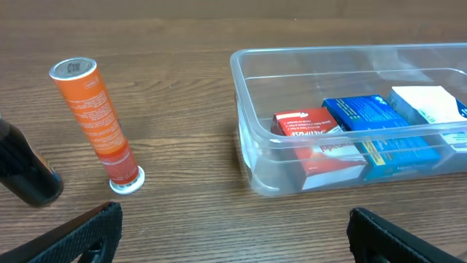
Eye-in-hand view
How far does the white cap @ (x=98, y=125) sit to either side of the jaws in centimeters? Just the number. Use signs: + is right. -9.9
Should the jaws be shifted right to match up with the blue cardboard box @ (x=365, y=116)? Yes or no? Yes
How far to the left or right of where the gripper is pointing is the white box @ (x=430, y=102) in centimeters? Just the number. Count right as positive. 24.4
